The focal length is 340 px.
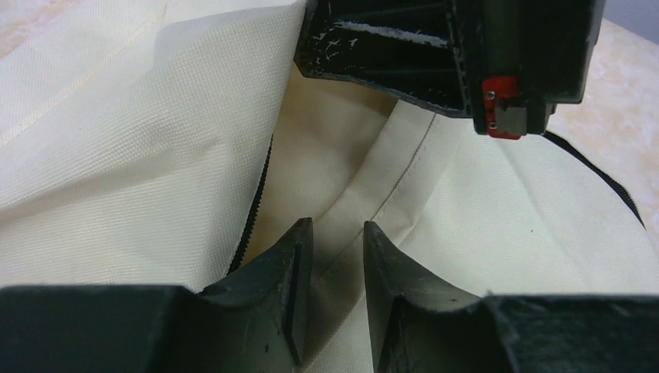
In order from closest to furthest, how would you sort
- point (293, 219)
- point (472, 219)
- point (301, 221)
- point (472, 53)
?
1. point (472, 53)
2. point (301, 221)
3. point (293, 219)
4. point (472, 219)

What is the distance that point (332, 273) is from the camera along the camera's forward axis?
156 millimetres

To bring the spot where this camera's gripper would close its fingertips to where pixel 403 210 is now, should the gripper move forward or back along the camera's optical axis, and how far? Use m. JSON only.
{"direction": "forward", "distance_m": 0.022}

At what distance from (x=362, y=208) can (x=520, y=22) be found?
0.373ft

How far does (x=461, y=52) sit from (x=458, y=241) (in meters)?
0.127

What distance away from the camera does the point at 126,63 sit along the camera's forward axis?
185mm

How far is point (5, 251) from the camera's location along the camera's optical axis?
13.3 centimetres

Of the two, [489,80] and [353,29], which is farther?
[353,29]

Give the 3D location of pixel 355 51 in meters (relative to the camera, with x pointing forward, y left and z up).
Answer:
(0.118, -0.007, 0.047)

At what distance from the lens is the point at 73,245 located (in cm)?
12.8

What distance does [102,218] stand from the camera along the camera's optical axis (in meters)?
0.124

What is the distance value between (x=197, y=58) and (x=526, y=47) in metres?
0.088

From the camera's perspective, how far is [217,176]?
0.108 metres

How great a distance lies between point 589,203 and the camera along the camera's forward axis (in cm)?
19.9

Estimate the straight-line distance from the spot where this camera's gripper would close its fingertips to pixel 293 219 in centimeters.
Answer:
2.6

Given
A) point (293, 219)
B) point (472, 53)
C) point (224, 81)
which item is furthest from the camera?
point (293, 219)

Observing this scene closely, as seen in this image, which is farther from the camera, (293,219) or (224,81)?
(293,219)

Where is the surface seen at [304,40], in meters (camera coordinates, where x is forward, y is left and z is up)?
(0.125, 0.012, 0.055)

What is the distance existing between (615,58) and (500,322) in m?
0.478

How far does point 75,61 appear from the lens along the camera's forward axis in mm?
183

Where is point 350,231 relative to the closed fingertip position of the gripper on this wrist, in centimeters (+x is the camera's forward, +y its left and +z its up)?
(1.5, -0.7, -0.2)

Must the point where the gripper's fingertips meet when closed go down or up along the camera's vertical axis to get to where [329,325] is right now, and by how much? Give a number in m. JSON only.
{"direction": "down", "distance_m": 0.042}

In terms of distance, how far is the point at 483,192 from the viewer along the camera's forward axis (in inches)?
7.59

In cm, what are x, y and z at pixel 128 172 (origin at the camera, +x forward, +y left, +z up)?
(11.0, 6.9, 0.5)

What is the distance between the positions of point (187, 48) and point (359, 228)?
106 millimetres

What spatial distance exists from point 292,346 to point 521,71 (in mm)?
86
